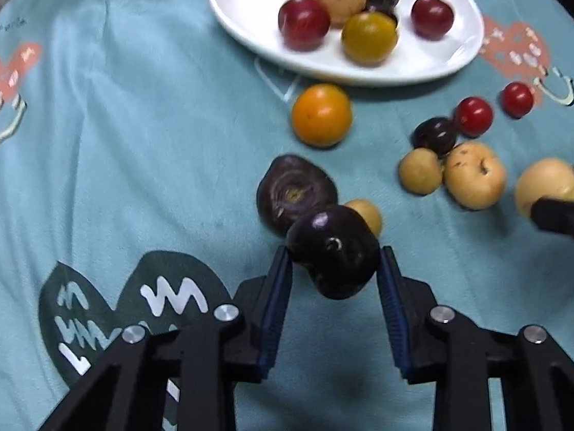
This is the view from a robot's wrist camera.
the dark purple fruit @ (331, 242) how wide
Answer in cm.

approximately 2.8 cm

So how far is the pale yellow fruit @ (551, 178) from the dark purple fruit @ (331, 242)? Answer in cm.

approximately 11.3 cm

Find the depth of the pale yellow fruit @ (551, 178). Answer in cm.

approximately 13.0 cm

